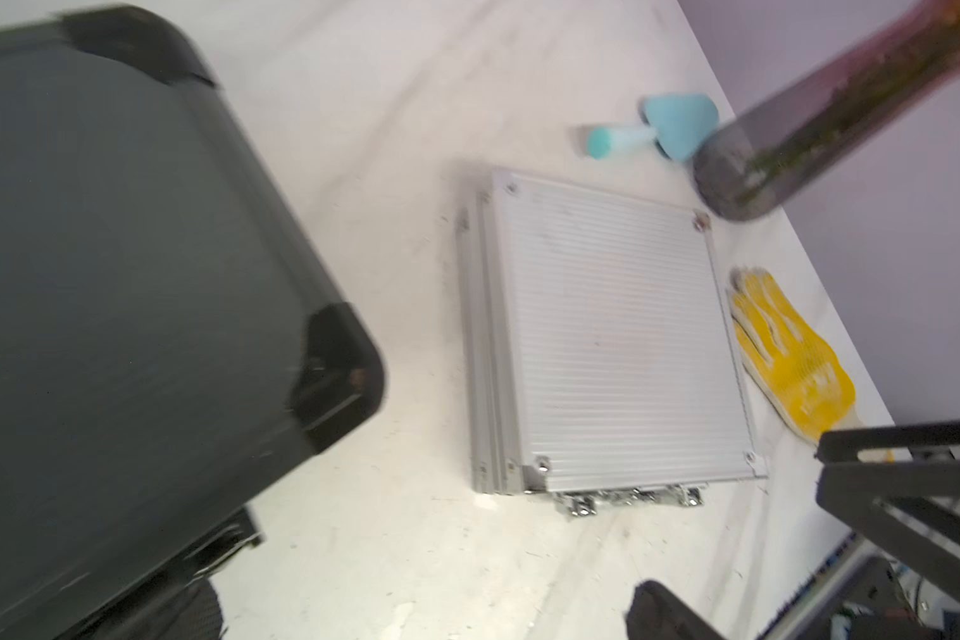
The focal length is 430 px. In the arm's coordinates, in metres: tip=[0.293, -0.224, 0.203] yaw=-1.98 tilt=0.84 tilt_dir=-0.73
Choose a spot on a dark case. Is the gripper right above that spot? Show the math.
Dark case: pixel (32, 286)
Spot straight below the gripper: (333, 545)
Error right in the picture ≈ -0.128 m
Error up in the picture ≈ 0.093 m
Picture right, in the arm's axes = (cos(yaw), sin(yaw)) = (cos(-1.98), sin(-1.98)) = (-0.398, -0.917)
Picture up, in the arm's axes = (-sin(yaw), cos(yaw)) = (0.917, -0.398)
Move = error right × picture right + error up × picture up = -0.128 × (-0.398, -0.917) + 0.093 × (0.917, -0.398) = (0.136, 0.080) m
Target = tip + move = (0.293, -0.224) + (0.136, 0.080) = (0.429, -0.144) m
Length of the move = √(0.136² + 0.080²) = 0.158 m
Lined up (within 0.02 m)? 0.158 ≥ 0.02, so no
